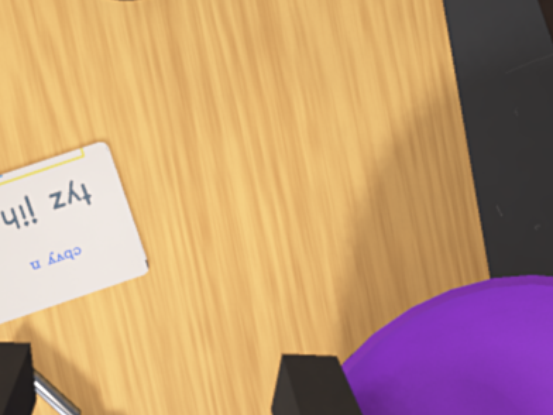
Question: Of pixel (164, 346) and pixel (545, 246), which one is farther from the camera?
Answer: Pixel (545, 246)

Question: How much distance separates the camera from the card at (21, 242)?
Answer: 167 mm

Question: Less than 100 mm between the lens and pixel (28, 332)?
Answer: No

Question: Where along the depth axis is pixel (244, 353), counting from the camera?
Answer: 192 mm

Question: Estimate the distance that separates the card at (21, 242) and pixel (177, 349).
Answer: 74 mm

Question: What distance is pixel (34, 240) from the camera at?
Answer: 169 mm

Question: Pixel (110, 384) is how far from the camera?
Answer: 177 mm

